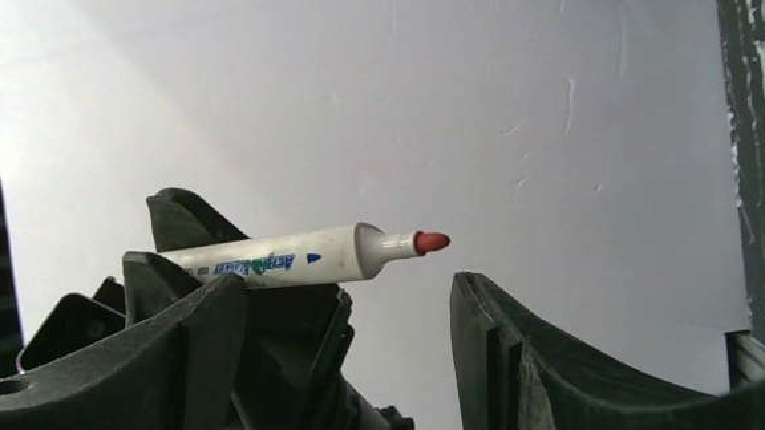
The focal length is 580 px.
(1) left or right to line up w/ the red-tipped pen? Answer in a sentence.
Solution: Aligning the TCP with the red-tipped pen requires a shift to the left.
